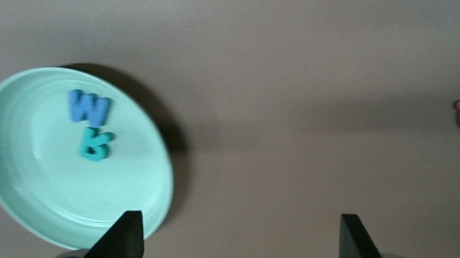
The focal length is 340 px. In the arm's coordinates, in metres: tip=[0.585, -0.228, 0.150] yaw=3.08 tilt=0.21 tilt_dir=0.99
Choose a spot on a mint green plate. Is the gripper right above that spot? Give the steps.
Mint green plate: at (66, 197)
Going straight down, the gripper lands at: (269, 125)
Error right in the picture ≈ -0.221 m
Error up in the picture ≈ -0.086 m
Picture right, in the arm's axes = (cos(yaw), sin(yaw)) = (cos(3.08), sin(3.08)) = (-0.998, 0.062)
Picture up, in the arm's axes = (-sin(yaw), cos(yaw)) = (-0.062, -0.998)
Move = error right · picture right + error up · picture up = -0.221 · (-0.998, 0.062) + (-0.086) · (-0.062, -0.998) = (0.226, 0.072) m
Target = tip + move = (0.585, -0.228) + (0.226, 0.072) = (0.811, -0.156) m
Distance to move = √(0.226² + 0.072²) = 0.237 m
Lined up (within 0.02 m)? 0.237 ≥ 0.02, so no
